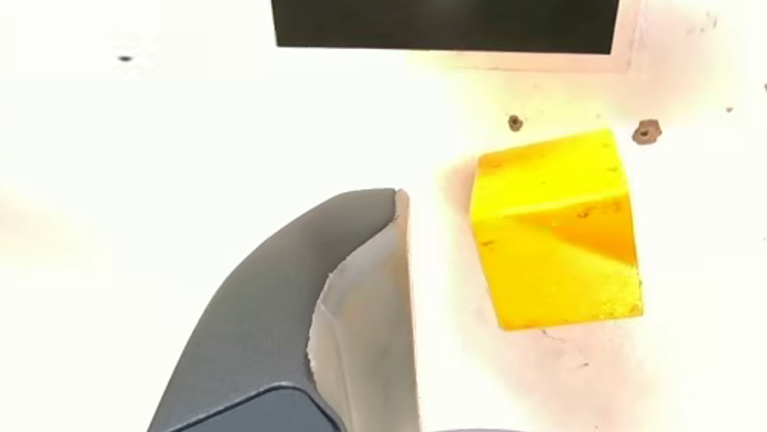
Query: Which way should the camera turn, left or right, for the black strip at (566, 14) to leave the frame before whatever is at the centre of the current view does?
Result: left
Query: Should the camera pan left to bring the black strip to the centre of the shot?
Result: no
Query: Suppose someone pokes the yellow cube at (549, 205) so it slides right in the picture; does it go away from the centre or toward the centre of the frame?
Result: away from the centre
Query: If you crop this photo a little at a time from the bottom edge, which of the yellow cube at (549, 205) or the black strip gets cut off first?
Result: the yellow cube
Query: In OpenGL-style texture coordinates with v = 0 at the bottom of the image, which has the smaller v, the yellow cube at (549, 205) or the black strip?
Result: the yellow cube
